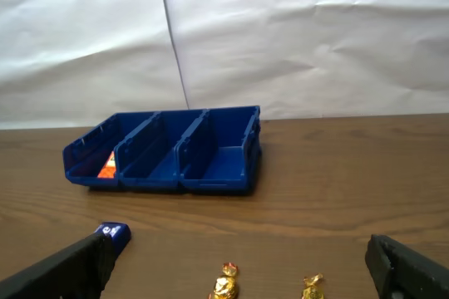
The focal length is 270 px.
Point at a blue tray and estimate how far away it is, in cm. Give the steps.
Position in the image: (189, 149)
Endpoints: (65, 148), (260, 148)
Apparent size = 260 − 65 = 195 px
Physical size ≈ 31.0 cm
Depth = focal length × physical size / apparent size = 270 × 31.0 / 195 = 42.9 cm
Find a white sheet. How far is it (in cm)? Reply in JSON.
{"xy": [76, 61], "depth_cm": 63.4}
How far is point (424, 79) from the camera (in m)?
0.508
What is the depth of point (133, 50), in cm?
58.8
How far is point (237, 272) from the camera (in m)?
0.284
